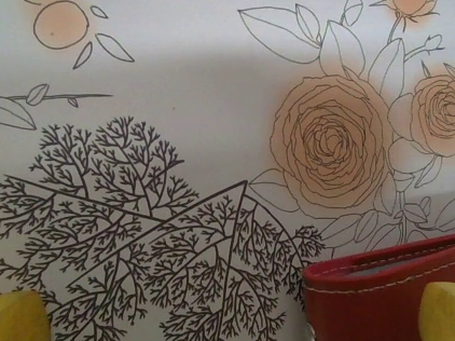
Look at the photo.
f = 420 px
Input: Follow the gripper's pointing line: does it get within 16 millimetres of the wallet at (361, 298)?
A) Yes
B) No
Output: B)
